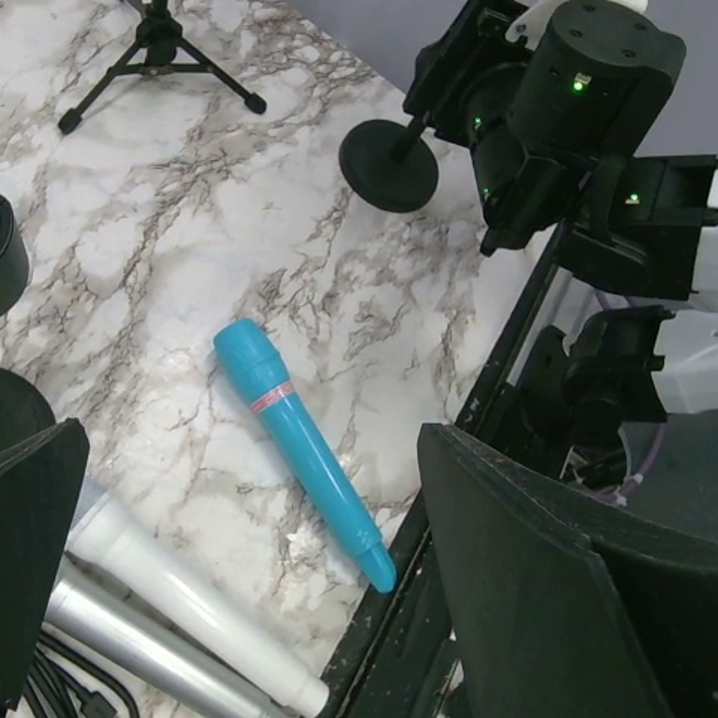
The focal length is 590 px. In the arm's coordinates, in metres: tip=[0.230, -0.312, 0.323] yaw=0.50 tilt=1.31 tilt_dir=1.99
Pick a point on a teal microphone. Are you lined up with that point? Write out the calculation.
Teal microphone: pixel (299, 440)
Where the gripper would land, going straight down: (155, 556)
Offset right in the image ≈ 0.101 m
Offset up in the image ≈ 0.089 m
Image right, in the arm's axes = (cos(yaw), sin(yaw)) = (cos(0.50), sin(0.50)) = (0.878, 0.479)
Image up, in the arm's axes = (-sin(yaw), cos(yaw)) = (-0.479, 0.878)
Move = offset right × image right + offset up × image up = 0.101 × (0.878, 0.479) + 0.089 × (-0.479, 0.878) = (0.046, 0.127) m
Target = tip + move = (0.230, -0.312) + (0.046, 0.127) = (0.276, -0.185) m
Length of the move = √(0.046² + 0.127²) = 0.135 m
Lined up (within 0.02 m)? 0.135 ≥ 0.02, so no
